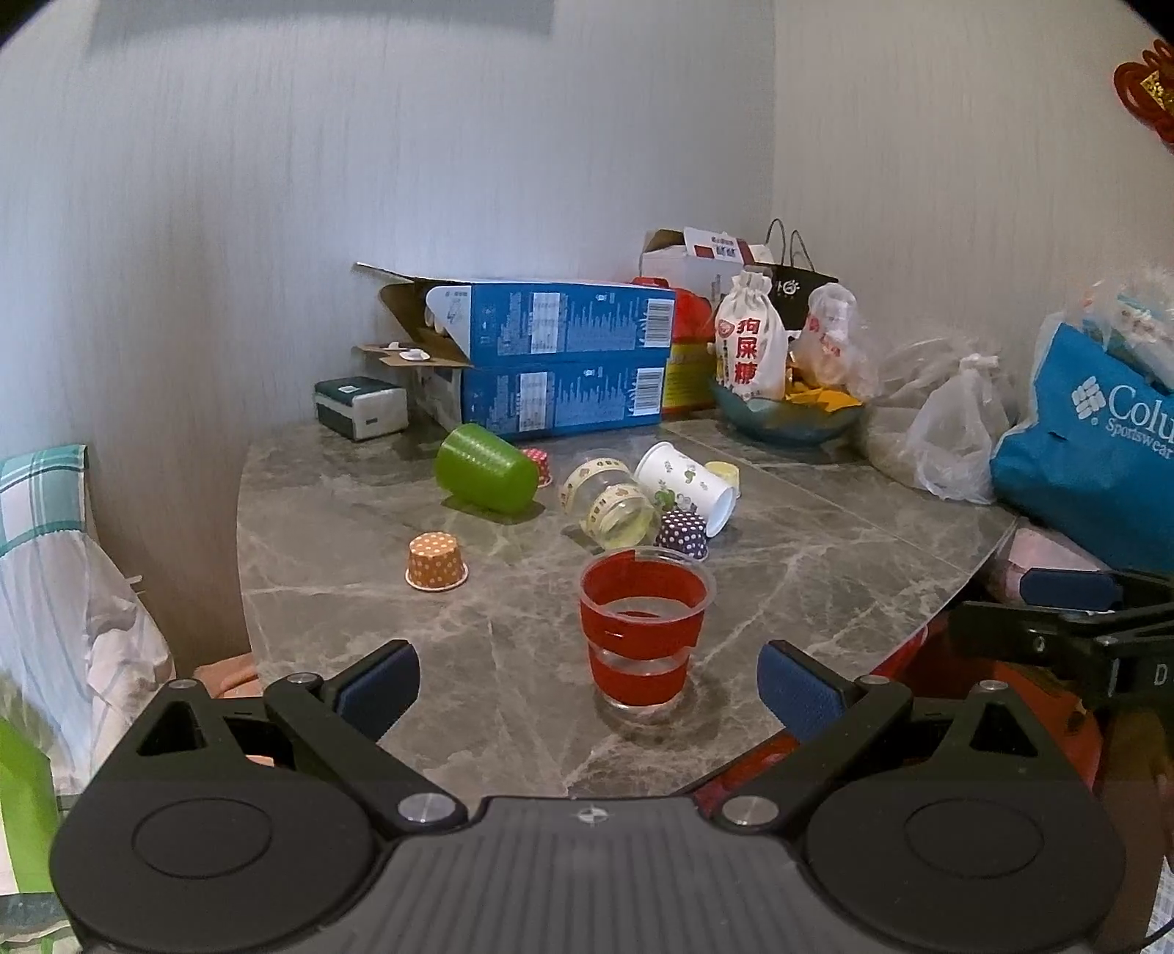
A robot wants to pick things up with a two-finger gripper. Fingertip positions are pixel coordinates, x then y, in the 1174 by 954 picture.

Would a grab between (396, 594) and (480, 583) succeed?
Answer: No

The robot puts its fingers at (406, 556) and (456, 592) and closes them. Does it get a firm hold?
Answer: Yes

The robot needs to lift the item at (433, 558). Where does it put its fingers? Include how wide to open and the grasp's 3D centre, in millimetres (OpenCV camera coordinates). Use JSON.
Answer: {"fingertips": [[396, 574], [476, 566]], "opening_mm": 61, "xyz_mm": [-112, 38, 399]}

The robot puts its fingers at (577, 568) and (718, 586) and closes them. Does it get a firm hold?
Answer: No

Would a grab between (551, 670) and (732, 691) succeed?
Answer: No

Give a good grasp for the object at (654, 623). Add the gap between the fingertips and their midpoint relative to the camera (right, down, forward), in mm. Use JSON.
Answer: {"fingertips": [[561, 613], [723, 633]], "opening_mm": 90, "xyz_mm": [31, 58, 295]}

